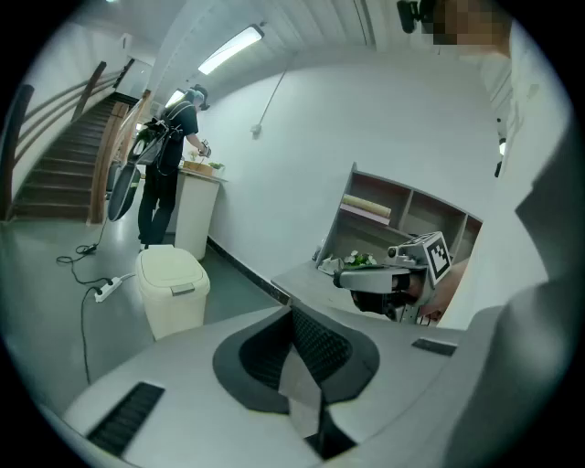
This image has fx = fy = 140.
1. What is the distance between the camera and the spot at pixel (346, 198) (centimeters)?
Approximately 64.8 cm
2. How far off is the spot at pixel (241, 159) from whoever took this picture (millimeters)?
Approximately 1283 mm
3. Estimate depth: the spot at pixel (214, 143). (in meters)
Approximately 1.605 m
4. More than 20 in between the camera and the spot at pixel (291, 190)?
Yes
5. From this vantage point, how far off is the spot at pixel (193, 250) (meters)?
Approximately 1.109 m
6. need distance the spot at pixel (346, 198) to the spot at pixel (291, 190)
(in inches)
Approximately 18.7 in
